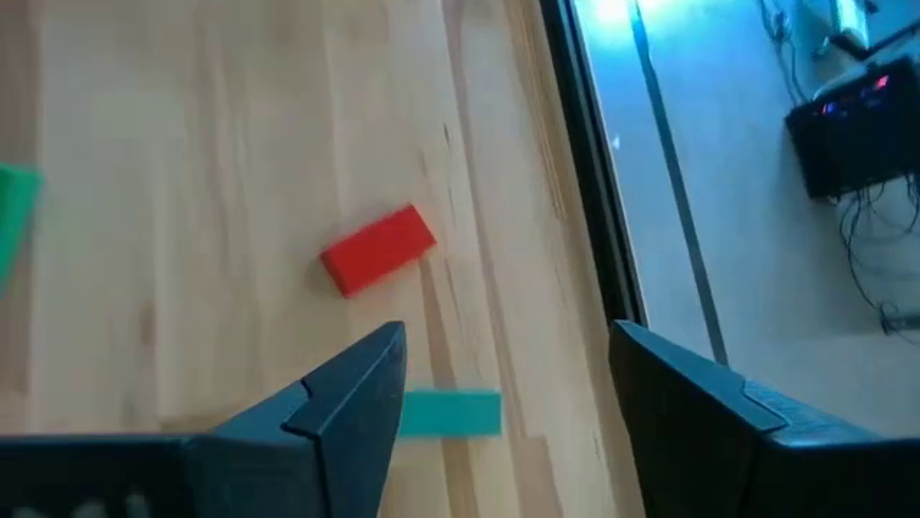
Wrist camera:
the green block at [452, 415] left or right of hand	left
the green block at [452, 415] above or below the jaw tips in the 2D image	below
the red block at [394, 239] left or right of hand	left
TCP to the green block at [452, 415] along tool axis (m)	0.118
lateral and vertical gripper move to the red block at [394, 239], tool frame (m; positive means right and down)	[-0.054, 0.028]
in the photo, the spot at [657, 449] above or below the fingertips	below
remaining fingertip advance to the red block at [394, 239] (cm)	16.0
